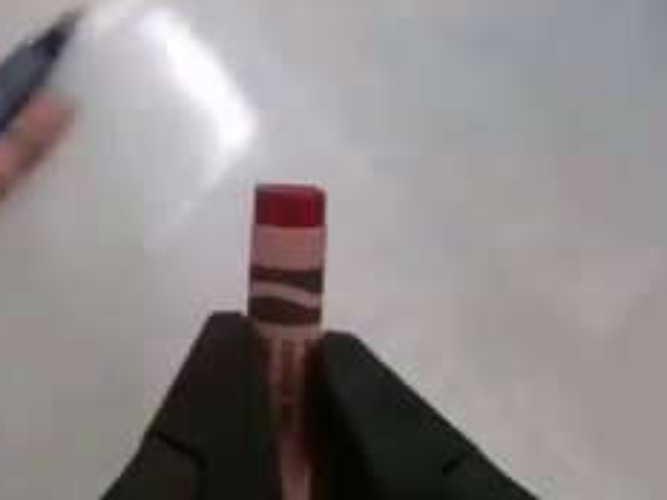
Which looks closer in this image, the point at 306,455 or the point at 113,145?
the point at 306,455

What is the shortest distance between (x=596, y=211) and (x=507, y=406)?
0.139 feet

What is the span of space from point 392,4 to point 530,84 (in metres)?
0.03

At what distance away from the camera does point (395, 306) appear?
0.17 metres

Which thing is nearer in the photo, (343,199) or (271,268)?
(271,268)

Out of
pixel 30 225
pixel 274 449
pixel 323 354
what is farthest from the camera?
pixel 30 225

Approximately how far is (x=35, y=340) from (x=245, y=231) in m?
0.04

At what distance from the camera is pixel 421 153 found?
18.2 centimetres

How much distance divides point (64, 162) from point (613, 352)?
0.11 meters

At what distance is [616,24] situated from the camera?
7.82 inches

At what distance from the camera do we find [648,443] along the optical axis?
18.2cm

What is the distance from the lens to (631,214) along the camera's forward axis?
0.19 m

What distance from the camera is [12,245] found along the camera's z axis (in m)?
0.16

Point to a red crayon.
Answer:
[286,262]

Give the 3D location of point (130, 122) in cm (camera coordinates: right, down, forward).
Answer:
(-3.8, -2.4, 16.8)

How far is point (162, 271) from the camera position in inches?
6.49

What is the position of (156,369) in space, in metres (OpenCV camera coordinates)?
(-0.032, 0.021, 0.166)

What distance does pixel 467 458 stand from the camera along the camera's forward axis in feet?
0.25
